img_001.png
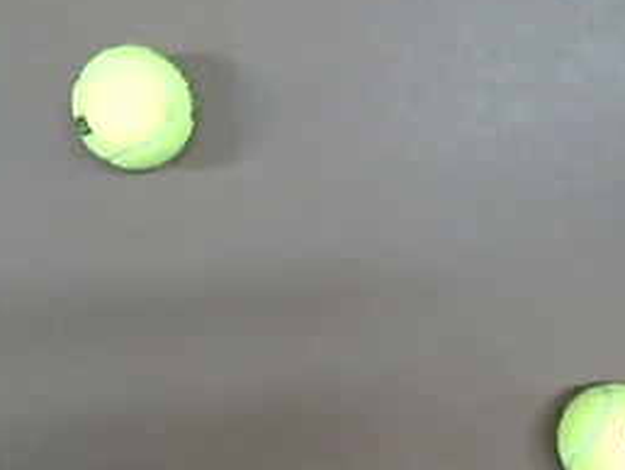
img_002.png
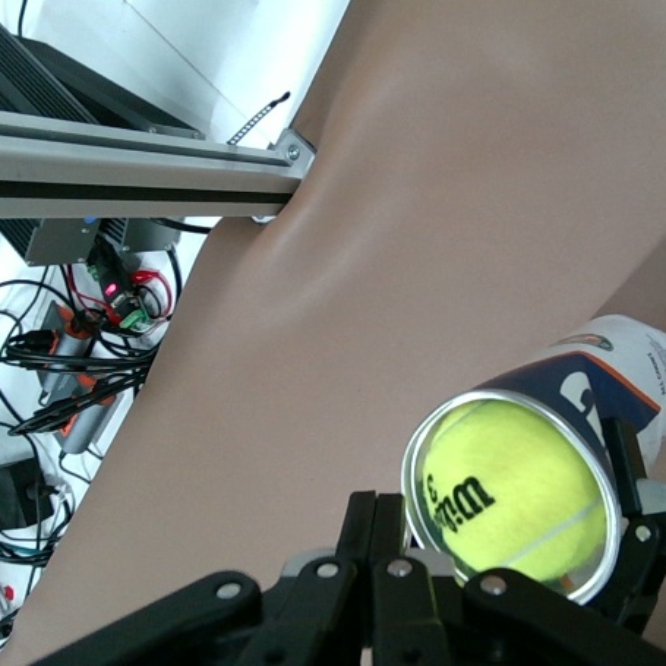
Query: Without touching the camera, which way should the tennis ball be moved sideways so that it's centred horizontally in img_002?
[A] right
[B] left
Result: [B] left
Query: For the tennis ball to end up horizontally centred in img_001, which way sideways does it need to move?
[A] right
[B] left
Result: [A] right
